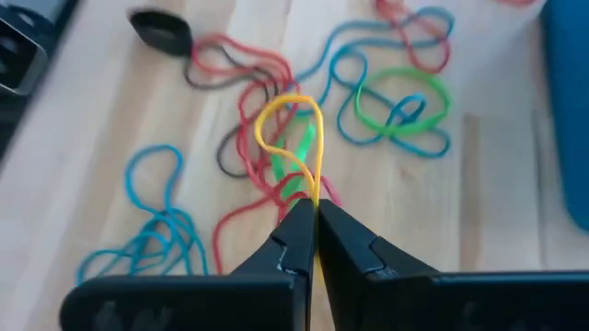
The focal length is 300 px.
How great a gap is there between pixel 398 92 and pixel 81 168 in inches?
8.98

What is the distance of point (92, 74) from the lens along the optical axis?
0.235m

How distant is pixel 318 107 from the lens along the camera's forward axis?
0.205 meters

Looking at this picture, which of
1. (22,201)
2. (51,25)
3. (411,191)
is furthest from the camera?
(51,25)

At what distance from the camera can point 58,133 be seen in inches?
8.70

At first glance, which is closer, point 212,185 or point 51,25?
point 212,185

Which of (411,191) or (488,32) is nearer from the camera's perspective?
(411,191)

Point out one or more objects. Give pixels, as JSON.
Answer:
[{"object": "yellow band", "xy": [292, 130]}]

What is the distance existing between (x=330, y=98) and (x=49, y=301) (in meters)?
0.221

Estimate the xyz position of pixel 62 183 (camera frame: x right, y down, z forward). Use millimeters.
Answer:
(-162, 13, 208)

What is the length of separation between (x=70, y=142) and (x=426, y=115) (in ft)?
0.832

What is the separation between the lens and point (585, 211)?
16.0 centimetres

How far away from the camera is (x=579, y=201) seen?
6.40 inches

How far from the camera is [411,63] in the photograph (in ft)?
0.693

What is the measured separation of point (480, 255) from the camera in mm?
169

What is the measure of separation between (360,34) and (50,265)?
10.41 inches

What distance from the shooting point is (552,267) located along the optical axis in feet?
0.538

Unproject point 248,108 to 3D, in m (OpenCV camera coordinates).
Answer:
(-0.031, -0.040, 0.212)
